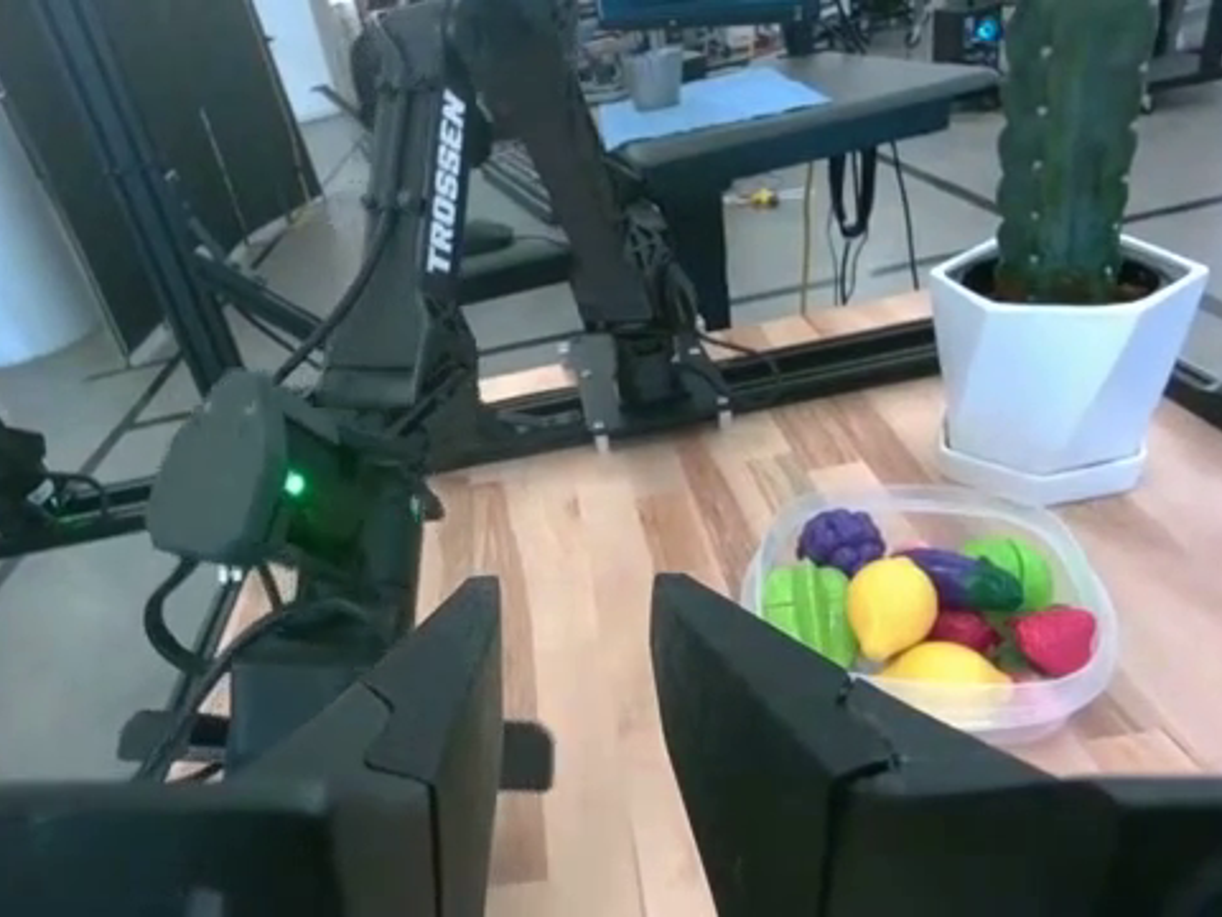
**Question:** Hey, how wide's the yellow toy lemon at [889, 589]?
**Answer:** 43 mm.

